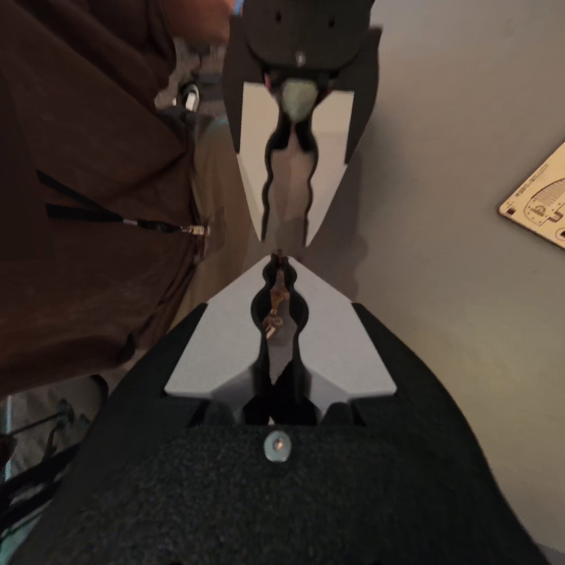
How far is the spot at (548,194) from me, looking through this camera? Give it in cm. Roughly is fine.
Answer:
About 17 cm.
What distance separates the spot at (334,3) from the spot at (359,433)? Give it in cm. Roughly is fine.
Answer:
Estimated: 20 cm.
depth of the spot at (184,81)
Give it in cm. Roughly is fine.
Answer:
Maybe 111 cm.
which is nearer, the spot at (334,3) or the spot at (400,343)
Answer:
Should be the spot at (400,343).
